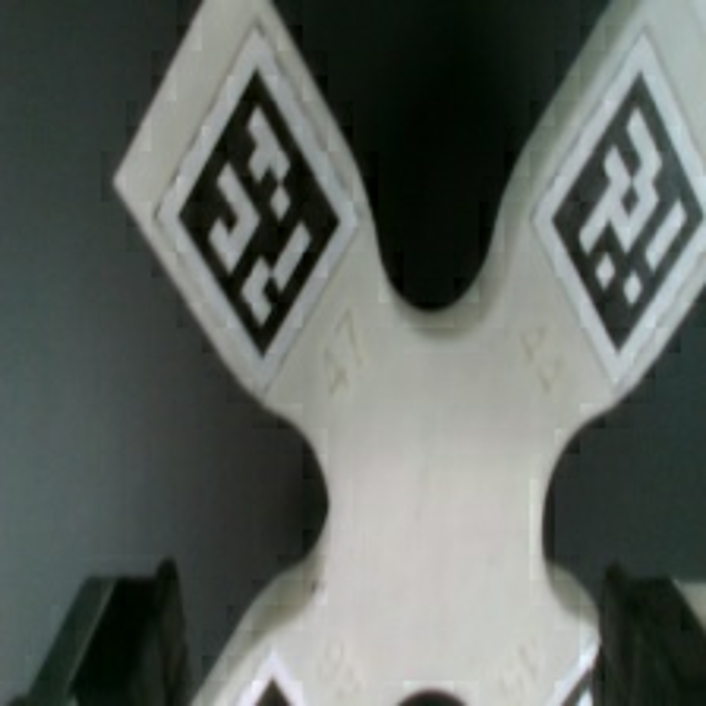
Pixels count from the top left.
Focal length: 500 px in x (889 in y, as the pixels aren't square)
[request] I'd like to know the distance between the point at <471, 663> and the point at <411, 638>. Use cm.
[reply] 1.3 cm
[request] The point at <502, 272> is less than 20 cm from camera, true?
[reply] yep
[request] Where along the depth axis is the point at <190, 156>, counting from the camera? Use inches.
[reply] 3.3 in
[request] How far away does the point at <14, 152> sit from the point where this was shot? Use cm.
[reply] 12.2 cm
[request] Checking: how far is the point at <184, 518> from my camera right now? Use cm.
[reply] 13.7 cm
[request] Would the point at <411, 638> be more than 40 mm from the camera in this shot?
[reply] yep
